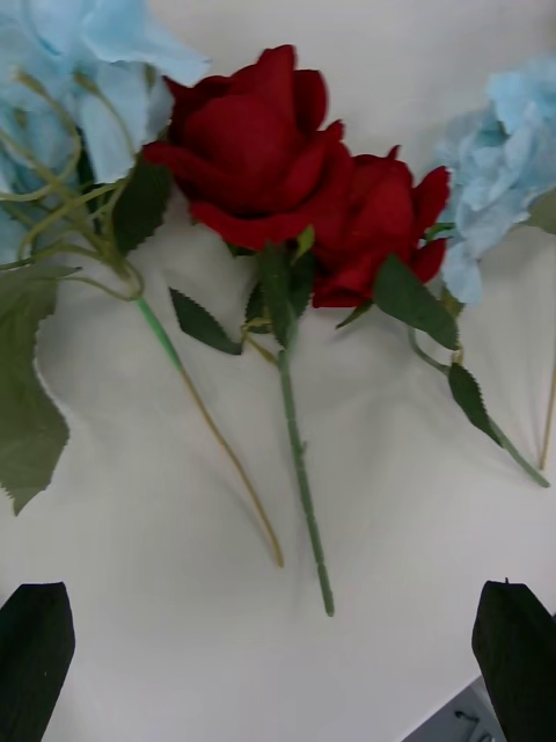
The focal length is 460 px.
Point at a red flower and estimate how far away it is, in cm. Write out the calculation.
Location: (255, 155)
Edges: (221, 77), (279, 241)
Size in pixels = √((279 - 221)² + (241 - 77)²) = 174 px
Real size ≈ 6.8 cm
Depth = focal length · real size / size in pixels = 460 · 6.8 / 174 = 18.0 cm
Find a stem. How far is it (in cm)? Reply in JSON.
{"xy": [298, 449], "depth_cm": 28.5}
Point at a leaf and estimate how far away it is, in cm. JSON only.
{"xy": [396, 290], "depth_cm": 22.2}
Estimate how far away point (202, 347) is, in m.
0.256
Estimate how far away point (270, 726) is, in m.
0.309
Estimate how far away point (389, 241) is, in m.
0.222
